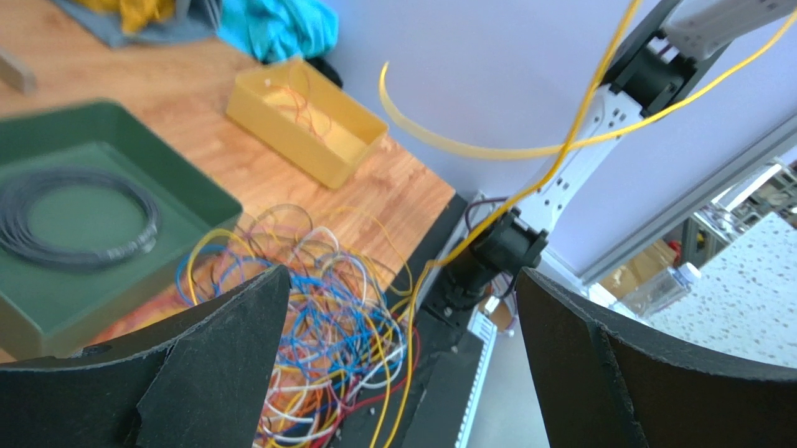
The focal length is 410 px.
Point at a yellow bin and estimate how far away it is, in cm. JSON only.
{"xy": [350, 129], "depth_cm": 73.6}
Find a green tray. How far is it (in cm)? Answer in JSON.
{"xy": [62, 305], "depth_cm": 31.7}
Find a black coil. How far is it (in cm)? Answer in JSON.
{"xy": [34, 184], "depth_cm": 36.2}
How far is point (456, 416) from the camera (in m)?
0.451
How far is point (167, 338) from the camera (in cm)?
8.1
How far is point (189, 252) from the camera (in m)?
0.354
